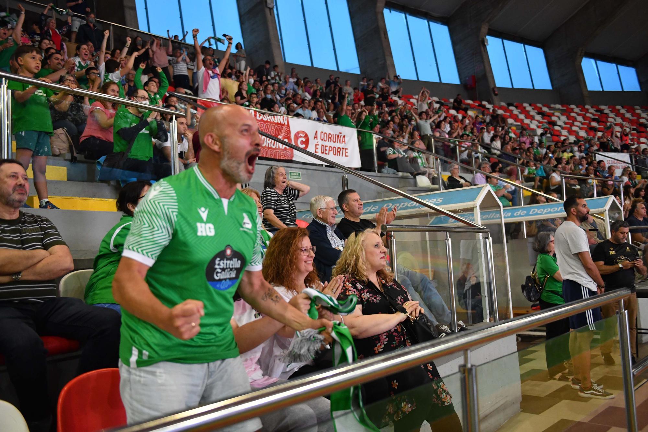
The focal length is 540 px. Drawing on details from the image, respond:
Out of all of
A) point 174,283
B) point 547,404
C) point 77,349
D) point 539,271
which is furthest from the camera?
point 539,271

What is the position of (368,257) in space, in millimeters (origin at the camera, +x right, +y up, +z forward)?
(255, -241, 3125)

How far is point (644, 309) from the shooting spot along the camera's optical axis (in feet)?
23.0

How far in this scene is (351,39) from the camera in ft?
67.5

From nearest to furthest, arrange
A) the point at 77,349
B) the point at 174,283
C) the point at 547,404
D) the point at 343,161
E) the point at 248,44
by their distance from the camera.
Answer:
the point at 174,283, the point at 547,404, the point at 77,349, the point at 343,161, the point at 248,44

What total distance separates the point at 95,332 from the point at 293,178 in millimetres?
4089

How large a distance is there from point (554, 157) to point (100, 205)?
14.5m

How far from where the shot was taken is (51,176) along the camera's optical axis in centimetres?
416

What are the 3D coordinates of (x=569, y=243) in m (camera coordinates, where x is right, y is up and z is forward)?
(2.28, -0.26, 5.04)

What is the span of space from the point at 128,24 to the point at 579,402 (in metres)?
13.9

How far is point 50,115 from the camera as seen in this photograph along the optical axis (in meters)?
4.12

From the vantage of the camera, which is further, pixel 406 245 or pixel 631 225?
pixel 631 225

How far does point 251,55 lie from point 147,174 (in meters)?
13.7

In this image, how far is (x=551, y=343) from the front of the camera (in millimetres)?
2336

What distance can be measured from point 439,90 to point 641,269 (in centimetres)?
1654

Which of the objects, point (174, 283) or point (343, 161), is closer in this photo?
point (174, 283)

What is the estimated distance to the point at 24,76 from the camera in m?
4.16

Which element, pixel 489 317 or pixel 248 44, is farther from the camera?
pixel 248 44

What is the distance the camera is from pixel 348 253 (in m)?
3.18

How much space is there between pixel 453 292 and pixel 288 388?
12.6ft

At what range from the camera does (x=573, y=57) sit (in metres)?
24.2

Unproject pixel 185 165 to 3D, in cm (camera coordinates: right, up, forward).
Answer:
(-123, 45, 479)

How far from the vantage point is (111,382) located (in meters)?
2.10
